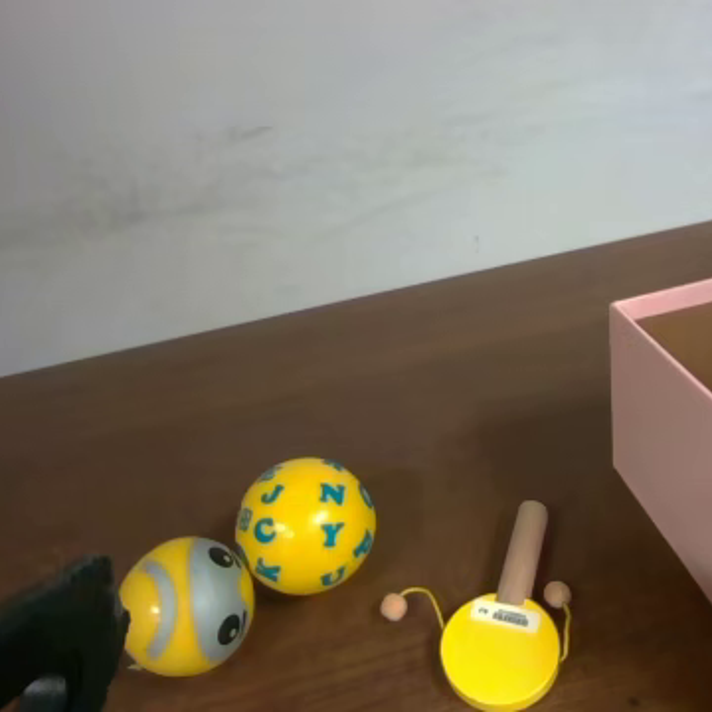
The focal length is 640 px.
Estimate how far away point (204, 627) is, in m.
0.257
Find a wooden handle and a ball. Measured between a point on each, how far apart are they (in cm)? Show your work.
Wooden handle: pixel (531, 523), depth ~ 31.3 cm
Ball: pixel (305, 515), depth ~ 28.1 cm
Offset across the image ~ 10.4 cm
Depth offset = 31.3 - 28.1 = 3.2 cm
Total distance = sqrt(offset across the image**2 + depth offset**2) = sqrt(10.4**2 + 3.2**2) = 10.9 cm
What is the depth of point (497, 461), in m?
0.382
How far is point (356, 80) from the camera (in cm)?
53.0
